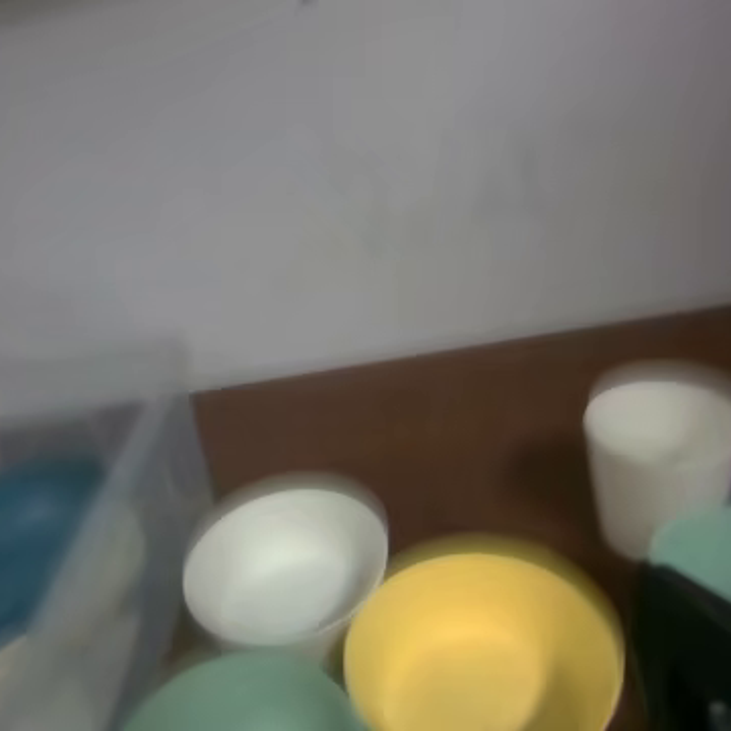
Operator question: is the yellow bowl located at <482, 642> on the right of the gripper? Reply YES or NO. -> YES
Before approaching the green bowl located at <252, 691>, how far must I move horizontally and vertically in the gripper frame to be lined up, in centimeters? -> left 1.5 centimeters / down 21.3 centimeters
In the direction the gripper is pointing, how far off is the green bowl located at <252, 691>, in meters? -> 0.157 meters
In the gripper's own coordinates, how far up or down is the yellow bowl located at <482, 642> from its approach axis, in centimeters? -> down 20.7 centimeters
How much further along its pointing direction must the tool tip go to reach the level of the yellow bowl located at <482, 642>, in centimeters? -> 18.3 centimeters
